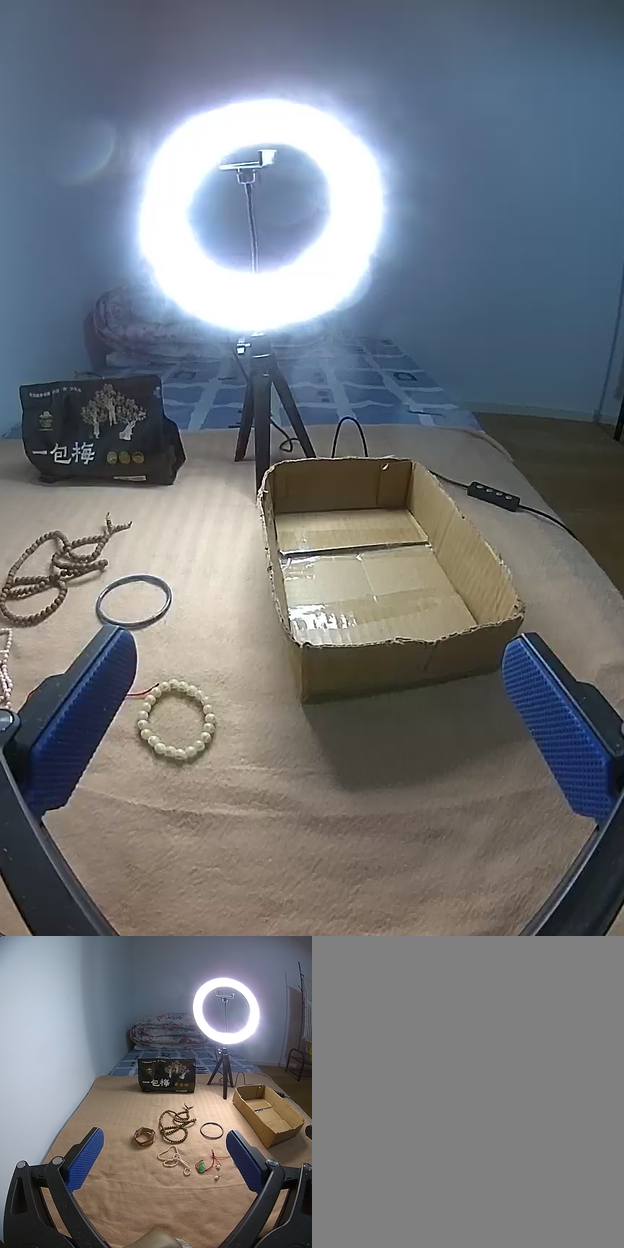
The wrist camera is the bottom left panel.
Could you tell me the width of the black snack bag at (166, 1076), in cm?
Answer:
13.6 cm
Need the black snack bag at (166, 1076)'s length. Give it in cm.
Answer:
23.5 cm
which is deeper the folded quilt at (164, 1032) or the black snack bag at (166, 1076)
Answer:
The folded quilt
